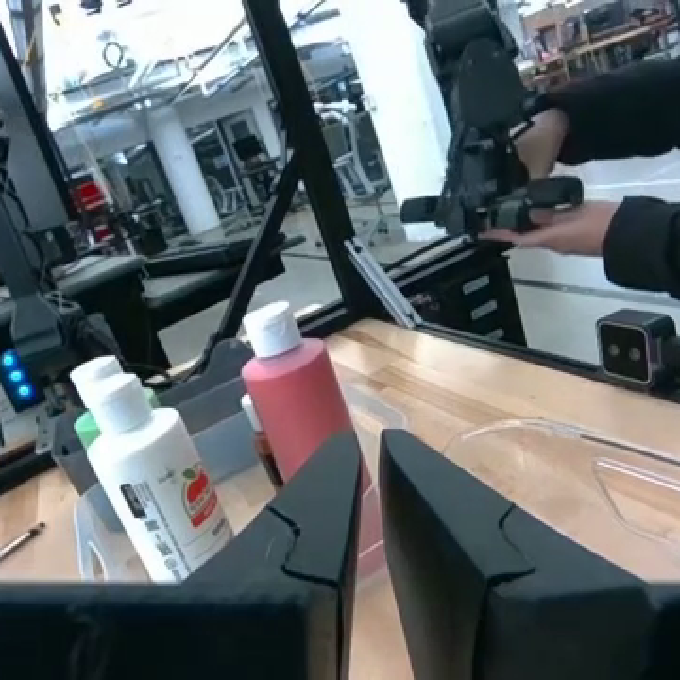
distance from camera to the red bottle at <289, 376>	31.7 centimetres.
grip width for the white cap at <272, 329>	2.6 centimetres.
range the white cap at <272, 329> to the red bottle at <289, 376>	2.8 centimetres.
